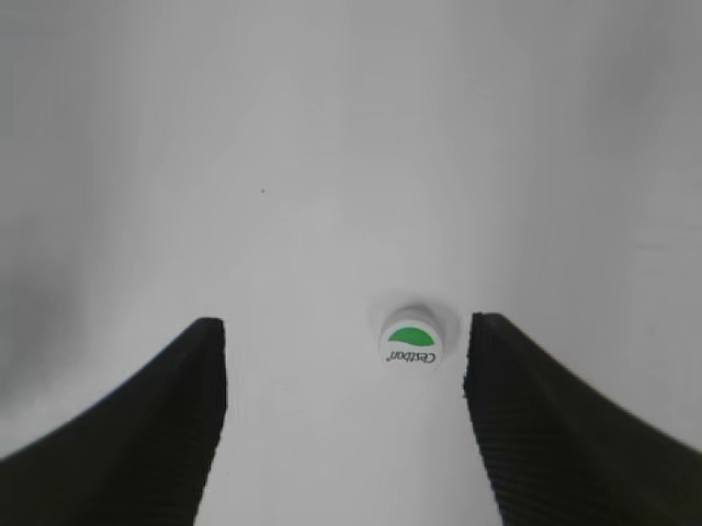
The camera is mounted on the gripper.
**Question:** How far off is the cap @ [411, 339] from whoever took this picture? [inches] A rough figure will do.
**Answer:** 10in.

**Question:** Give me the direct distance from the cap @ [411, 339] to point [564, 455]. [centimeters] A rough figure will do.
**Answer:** 18cm.

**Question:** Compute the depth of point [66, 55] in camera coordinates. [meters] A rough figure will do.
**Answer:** 0.26m.

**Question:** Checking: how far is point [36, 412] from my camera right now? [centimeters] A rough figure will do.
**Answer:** 32cm.

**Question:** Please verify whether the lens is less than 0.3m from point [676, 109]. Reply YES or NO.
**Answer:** YES.

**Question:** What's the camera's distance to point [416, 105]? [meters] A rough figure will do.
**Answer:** 0.24m.

